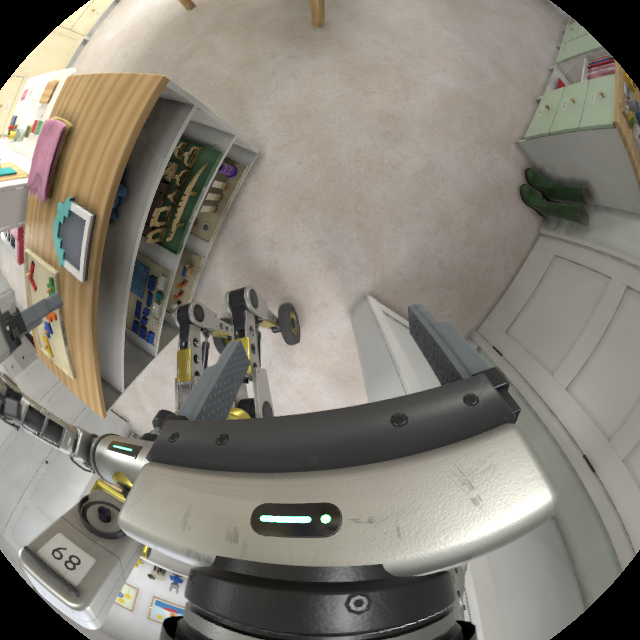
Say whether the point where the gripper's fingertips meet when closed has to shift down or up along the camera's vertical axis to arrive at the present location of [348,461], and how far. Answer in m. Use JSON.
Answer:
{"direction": "down", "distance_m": 0.021}

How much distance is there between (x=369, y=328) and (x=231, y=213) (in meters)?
0.845

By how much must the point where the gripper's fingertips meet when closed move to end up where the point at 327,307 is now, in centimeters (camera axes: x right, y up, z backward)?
(3.6, 7.6, -107.8)

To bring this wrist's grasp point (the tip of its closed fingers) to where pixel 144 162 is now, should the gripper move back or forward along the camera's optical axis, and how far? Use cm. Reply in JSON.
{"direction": "forward", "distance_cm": 23.9}

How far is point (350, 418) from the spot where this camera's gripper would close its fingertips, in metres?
0.094

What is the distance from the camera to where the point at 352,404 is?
1524 mm

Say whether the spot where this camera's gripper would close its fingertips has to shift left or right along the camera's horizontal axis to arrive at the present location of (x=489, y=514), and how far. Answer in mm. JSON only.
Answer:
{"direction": "right", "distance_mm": 28}

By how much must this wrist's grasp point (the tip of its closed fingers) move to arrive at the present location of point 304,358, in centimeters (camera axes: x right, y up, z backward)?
(-9.3, -21.3, -121.6)

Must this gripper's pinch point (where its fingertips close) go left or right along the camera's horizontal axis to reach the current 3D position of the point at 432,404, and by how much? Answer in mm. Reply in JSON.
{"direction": "right", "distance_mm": 27}

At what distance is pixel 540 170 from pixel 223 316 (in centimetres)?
211.8

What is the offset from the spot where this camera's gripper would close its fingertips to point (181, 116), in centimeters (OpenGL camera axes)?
(-33.4, 49.8, -19.6)

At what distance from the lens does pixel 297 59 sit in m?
0.657

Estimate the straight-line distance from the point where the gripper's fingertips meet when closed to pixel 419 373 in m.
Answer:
0.671

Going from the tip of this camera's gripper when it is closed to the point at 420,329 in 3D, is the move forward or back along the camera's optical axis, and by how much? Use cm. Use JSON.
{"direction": "back", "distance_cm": 2.9}

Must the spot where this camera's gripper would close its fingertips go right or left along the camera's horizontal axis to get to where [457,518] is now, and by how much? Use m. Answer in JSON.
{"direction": "right", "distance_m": 0.022}

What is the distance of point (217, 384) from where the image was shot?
0.114 metres

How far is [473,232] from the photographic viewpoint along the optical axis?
102.4 centimetres

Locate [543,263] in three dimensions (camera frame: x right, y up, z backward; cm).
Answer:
(128.8, 32.6, -90.9)

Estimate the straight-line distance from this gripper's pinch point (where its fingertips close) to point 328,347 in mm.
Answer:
1190

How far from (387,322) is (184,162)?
987 millimetres
